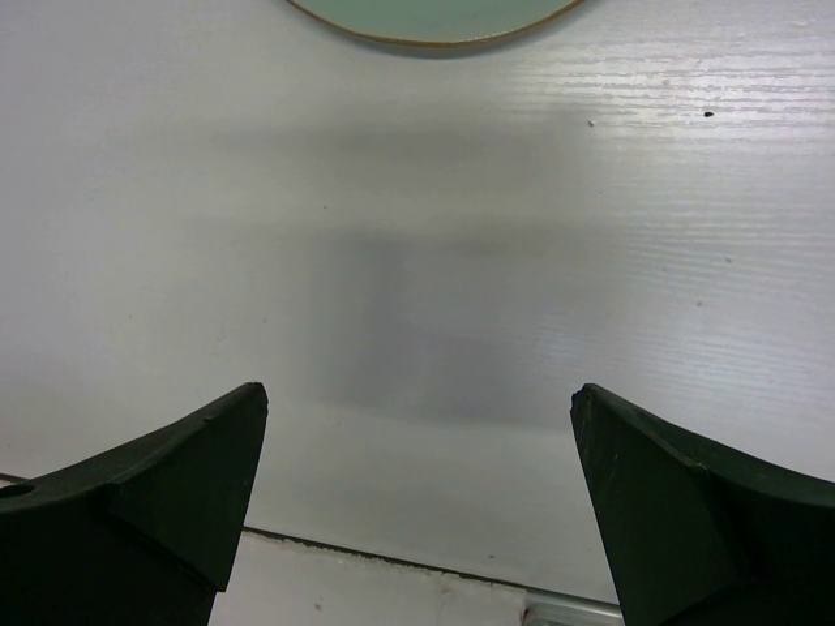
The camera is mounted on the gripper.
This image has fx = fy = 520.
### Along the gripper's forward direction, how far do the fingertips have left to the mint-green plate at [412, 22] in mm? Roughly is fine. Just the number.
124

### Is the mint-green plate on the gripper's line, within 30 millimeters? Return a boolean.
False

